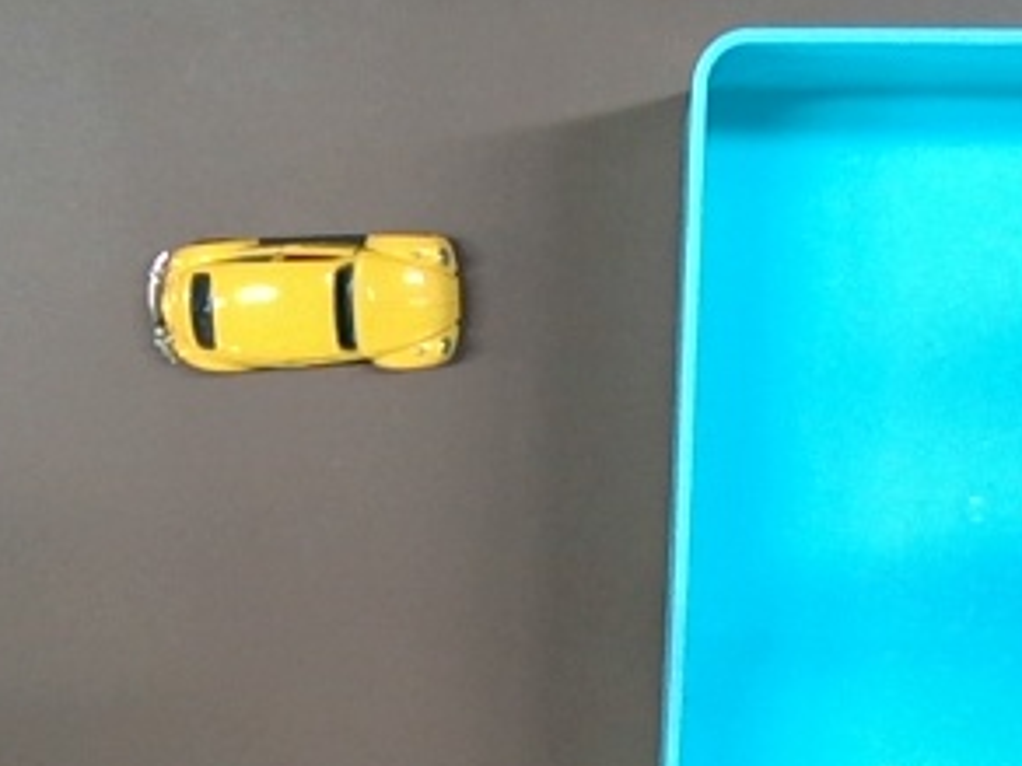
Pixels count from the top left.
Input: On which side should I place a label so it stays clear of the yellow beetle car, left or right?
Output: right
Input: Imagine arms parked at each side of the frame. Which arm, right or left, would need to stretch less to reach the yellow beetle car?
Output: left
